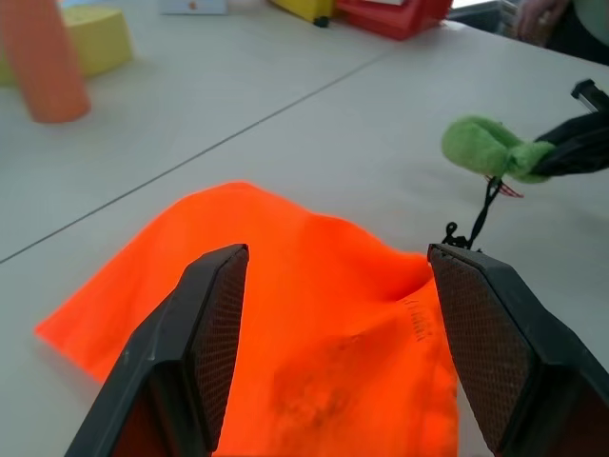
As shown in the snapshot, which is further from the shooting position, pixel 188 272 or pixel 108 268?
pixel 108 268

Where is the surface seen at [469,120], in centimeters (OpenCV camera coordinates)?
(10.1, -6.8, 23.0)

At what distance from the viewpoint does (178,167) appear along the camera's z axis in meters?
0.30

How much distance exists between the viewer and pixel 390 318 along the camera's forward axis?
0.17 meters

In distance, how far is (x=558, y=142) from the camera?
0.22 meters

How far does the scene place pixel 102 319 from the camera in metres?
0.18

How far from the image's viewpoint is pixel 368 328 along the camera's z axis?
0.538ft

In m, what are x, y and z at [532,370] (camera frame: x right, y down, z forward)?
(0.037, 0.023, 0.060)

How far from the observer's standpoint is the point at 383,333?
163mm

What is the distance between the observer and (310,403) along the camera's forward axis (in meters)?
0.15

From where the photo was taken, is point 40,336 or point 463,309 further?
point 40,336

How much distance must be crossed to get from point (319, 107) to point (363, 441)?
315 mm

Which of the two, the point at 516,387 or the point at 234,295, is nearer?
the point at 516,387

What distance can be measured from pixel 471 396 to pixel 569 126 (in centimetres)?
21.3

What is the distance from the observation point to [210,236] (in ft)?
0.67

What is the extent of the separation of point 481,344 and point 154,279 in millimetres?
162

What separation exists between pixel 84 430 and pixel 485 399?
7.1 centimetres

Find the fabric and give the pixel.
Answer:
(285, 325)
